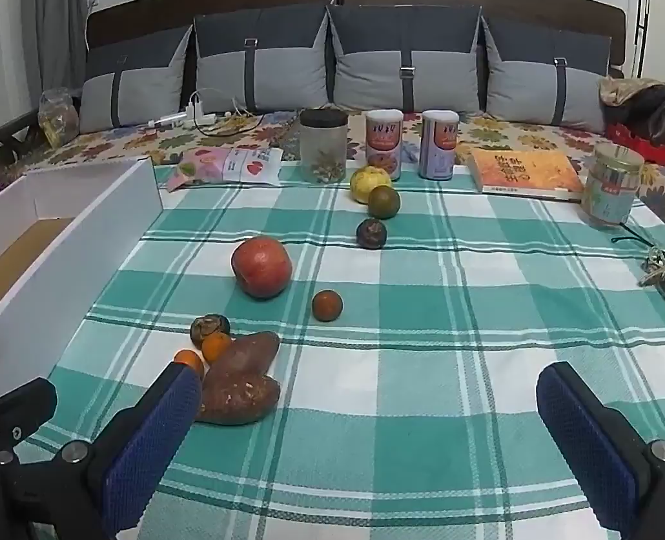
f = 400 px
| range to the spot at pixel (173, 175) | 0.68 m |
| more distant of the spot at pixel (40, 99) / the spot at pixel (513, 403) | the spot at pixel (40, 99) |
| depth reading for the spot at pixel (382, 51) | 1.27 m |
